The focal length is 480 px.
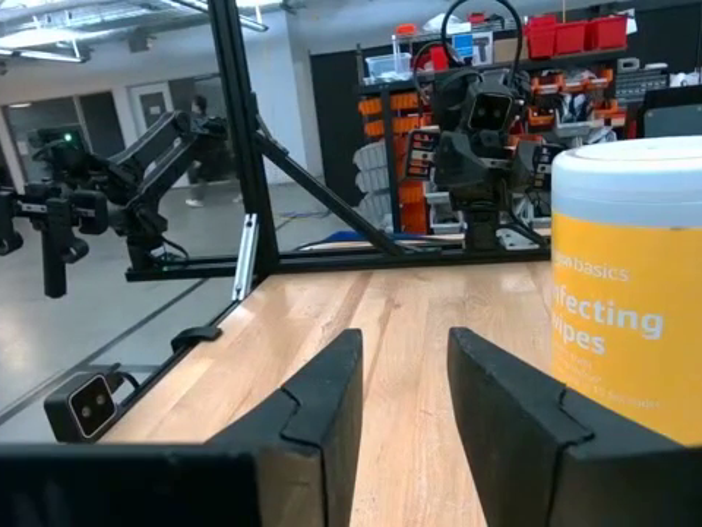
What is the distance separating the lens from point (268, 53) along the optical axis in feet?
15.466

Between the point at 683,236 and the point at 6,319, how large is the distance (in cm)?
395.8

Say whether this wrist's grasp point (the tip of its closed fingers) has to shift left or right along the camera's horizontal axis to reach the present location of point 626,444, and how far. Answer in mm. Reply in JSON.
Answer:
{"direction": "right", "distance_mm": 21}

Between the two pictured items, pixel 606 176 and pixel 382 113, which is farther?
pixel 382 113

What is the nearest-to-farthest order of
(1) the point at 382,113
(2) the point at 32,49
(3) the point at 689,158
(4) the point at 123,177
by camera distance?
(3) the point at 689,158
(4) the point at 123,177
(1) the point at 382,113
(2) the point at 32,49

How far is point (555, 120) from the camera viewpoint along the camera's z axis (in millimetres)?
2145

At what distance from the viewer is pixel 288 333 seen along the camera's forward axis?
0.586 meters

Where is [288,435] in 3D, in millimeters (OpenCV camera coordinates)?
(-8, 22, 59)

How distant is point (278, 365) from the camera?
51.2 cm

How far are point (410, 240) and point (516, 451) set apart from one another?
847mm

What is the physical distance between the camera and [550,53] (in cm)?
212.2

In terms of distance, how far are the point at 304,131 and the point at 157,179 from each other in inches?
165.01

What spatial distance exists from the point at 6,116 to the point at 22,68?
0.506 m

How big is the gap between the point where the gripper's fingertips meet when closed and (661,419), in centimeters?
19.4

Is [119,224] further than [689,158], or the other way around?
[119,224]

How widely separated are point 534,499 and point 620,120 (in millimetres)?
2518

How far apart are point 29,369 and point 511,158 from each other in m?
2.767

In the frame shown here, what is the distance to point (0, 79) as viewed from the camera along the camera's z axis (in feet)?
15.326

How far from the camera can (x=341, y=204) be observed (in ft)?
2.477

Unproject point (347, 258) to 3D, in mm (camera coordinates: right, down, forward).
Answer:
(-6, -8, 786)

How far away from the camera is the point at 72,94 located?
4.740 m

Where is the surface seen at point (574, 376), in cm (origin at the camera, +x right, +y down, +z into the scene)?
(12.3, 6.2, 25.7)

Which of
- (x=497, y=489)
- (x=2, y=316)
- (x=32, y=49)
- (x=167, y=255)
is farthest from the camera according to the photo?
(x=32, y=49)

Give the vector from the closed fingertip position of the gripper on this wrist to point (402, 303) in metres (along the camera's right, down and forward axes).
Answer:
(0.057, 0.035, 0.523)

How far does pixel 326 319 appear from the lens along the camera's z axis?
61.0 centimetres

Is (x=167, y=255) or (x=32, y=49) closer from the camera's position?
(x=167, y=255)

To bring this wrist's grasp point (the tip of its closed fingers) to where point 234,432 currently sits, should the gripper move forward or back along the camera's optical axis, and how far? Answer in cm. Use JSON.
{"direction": "back", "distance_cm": 4.8}
